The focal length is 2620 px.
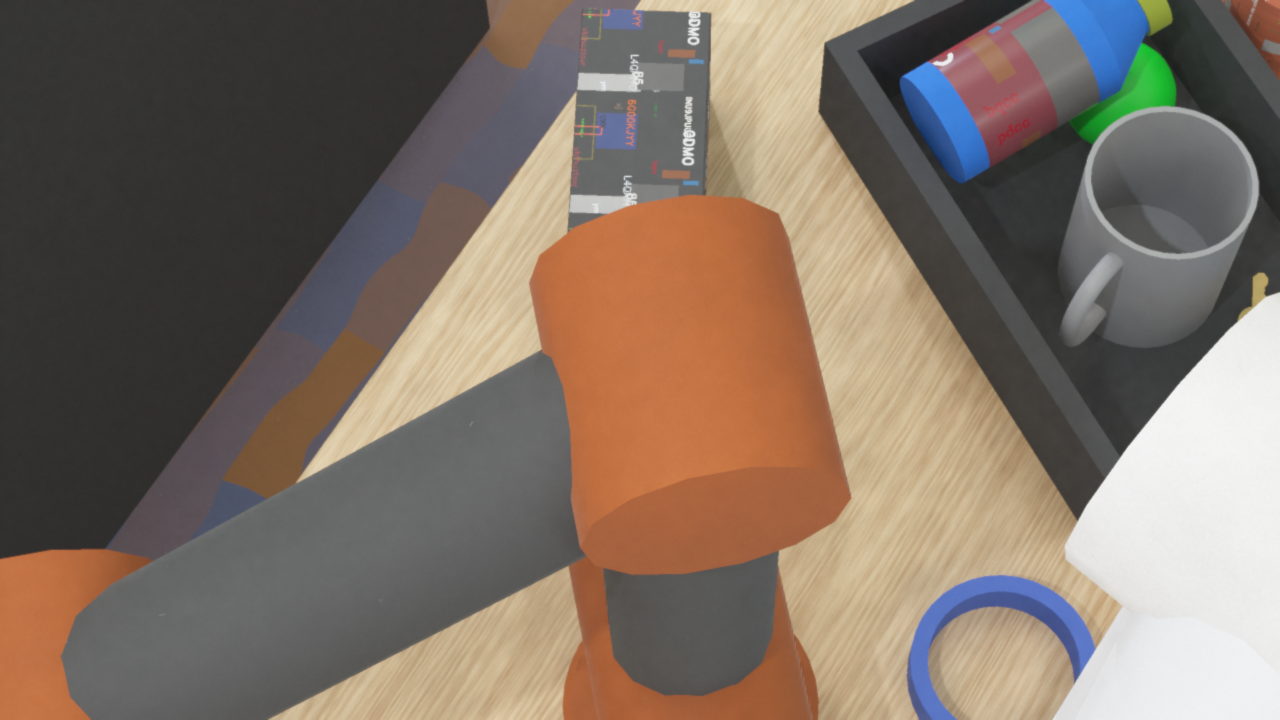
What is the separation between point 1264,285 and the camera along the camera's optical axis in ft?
4.634

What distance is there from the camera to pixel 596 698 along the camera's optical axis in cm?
120.2

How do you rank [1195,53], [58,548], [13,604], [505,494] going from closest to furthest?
[505,494] → [13,604] → [1195,53] → [58,548]

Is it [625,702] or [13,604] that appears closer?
[13,604]

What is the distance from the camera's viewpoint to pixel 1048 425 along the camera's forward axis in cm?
133.9

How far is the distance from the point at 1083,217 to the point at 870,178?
0.141 m

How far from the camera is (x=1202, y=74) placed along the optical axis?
56.61 inches

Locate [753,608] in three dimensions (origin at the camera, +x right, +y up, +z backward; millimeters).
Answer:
(47, -103, -1085)

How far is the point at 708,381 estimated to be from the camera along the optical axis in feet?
2.914

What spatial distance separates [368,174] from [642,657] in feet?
3.458

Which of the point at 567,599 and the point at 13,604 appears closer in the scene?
the point at 13,604

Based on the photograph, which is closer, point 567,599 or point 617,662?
point 617,662

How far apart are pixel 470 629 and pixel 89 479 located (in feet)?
2.175

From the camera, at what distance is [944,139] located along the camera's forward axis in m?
1.360

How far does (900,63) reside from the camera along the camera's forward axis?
1.436 meters

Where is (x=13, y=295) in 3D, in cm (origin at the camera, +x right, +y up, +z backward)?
(-40.0, 4.1, -167.5)

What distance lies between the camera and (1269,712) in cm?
74.1

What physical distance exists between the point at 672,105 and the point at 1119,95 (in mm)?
242

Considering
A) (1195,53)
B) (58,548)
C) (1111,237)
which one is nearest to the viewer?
(1111,237)

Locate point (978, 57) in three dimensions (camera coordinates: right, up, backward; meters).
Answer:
(0.174, 0.156, -1.352)

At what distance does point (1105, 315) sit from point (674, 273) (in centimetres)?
53.0

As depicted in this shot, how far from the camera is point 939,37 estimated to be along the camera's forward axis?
1432 mm

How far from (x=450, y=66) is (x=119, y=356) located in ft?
1.441
